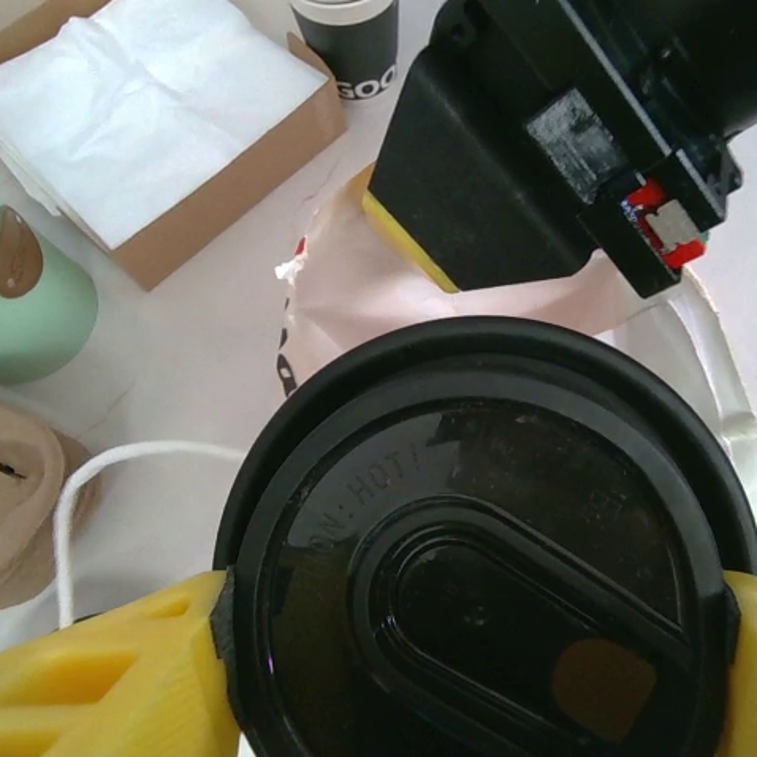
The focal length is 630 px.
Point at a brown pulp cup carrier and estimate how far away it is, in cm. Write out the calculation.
Pixel: (15, 463)
Endpoints: (22, 414), (22, 601)
Apparent size = 601 - 414 = 187 px
Actual size: about 10.6 cm
Depth = focal length * actual size / apparent size = 630 * 10.6 / 187 = 35.7 cm
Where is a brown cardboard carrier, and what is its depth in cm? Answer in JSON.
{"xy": [176, 236], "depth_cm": 44.4}
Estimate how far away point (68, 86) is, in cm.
46.4
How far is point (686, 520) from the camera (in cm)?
8.5
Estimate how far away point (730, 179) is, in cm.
12.5
